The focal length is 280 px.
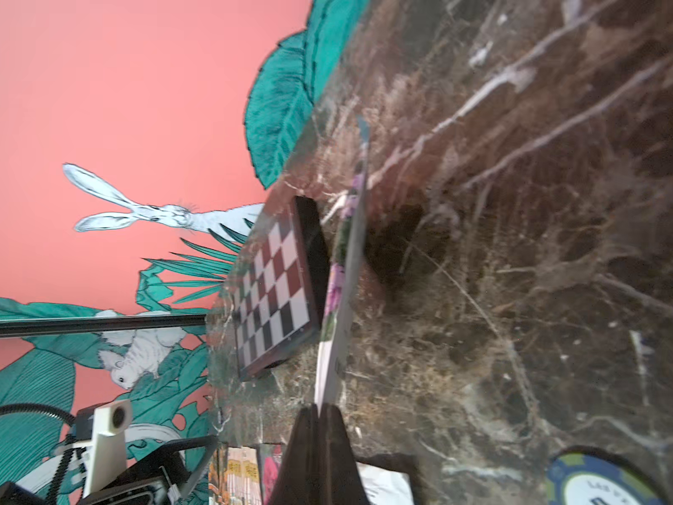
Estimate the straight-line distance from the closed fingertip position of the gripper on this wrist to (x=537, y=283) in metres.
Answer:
0.121

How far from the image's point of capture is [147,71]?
289 millimetres

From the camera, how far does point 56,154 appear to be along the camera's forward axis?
0.344 metres

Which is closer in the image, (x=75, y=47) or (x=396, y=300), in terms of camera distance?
(x=396, y=300)

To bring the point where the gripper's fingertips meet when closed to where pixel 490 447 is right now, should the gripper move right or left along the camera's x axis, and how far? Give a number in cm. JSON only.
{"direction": "right", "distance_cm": 8.8}

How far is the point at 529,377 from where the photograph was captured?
143mm

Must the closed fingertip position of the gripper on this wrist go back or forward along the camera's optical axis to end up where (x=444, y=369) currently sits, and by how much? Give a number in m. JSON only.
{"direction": "forward", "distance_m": 0.087}

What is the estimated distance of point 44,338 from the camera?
2.299 feet

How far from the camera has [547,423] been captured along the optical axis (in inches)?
5.36

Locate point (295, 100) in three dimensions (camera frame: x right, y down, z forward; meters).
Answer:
(-0.053, -0.176, 0.354)

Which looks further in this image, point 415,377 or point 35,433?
point 35,433

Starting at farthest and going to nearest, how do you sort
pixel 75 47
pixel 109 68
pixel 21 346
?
pixel 21 346
pixel 109 68
pixel 75 47

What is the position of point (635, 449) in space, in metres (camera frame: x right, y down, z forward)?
(0.112, 0.069, 0.114)

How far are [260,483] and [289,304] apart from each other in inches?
12.15

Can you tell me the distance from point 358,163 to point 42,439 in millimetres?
958

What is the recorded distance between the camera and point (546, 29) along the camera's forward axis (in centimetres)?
14.8

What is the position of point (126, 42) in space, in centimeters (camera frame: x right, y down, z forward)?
(-20.4, -19.0, 26.3)

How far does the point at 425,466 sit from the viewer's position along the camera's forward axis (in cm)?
18.7

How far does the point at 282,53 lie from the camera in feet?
1.000

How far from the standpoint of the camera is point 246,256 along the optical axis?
0.539 m

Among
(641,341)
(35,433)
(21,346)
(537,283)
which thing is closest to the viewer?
(641,341)

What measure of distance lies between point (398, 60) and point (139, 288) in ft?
2.467

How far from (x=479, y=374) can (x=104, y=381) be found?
3.179 feet

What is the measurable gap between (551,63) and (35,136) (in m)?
0.502

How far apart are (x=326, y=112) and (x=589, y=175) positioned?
9.68 inches

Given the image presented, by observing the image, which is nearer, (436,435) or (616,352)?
(616,352)

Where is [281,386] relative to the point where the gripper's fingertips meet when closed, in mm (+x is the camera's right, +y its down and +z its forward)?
(-70, 120, 287)
